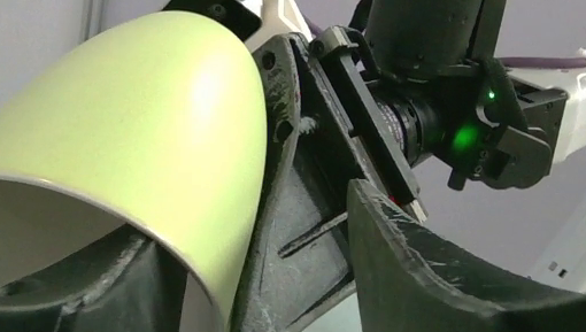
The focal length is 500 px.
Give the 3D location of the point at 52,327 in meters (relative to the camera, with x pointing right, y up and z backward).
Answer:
(-0.025, -0.017, -0.052)

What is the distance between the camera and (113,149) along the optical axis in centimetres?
10.7

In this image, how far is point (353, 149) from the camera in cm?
19.7

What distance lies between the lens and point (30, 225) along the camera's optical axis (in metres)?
0.147

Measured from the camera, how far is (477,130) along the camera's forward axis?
28.3cm

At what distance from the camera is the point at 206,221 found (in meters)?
0.117

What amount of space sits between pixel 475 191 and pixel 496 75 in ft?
1.791

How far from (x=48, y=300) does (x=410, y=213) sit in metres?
0.162

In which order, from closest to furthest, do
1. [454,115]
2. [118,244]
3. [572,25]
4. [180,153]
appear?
[118,244], [180,153], [454,115], [572,25]

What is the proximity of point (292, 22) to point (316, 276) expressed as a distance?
0.118 metres

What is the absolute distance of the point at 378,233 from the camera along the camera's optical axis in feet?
0.330

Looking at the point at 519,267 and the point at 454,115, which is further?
the point at 519,267

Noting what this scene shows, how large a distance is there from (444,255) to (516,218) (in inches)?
30.14

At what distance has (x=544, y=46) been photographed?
2.294ft

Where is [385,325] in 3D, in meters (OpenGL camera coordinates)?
(0.017, -0.029, -0.094)

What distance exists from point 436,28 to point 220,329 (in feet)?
0.614

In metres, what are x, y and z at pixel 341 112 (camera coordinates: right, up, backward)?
(0.020, 0.022, -0.203)

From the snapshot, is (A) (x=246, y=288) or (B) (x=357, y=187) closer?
(B) (x=357, y=187)

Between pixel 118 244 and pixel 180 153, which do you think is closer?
pixel 118 244

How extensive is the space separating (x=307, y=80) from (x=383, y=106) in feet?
0.206

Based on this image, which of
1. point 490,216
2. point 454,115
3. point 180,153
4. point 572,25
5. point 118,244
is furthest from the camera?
point 490,216

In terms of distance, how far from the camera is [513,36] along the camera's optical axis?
707 mm

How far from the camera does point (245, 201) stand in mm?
138
